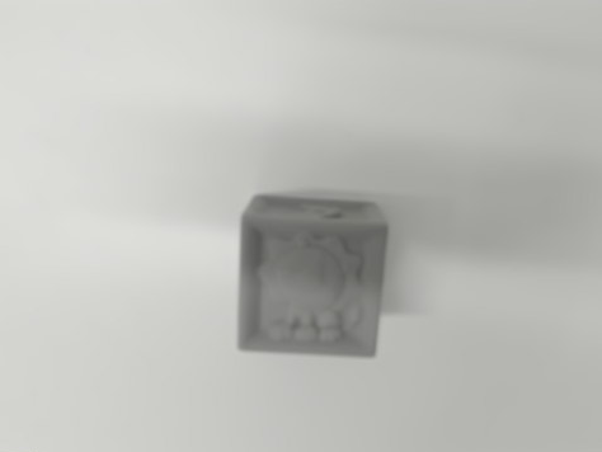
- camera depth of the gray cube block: 0.242 m
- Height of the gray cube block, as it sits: 0.051 m
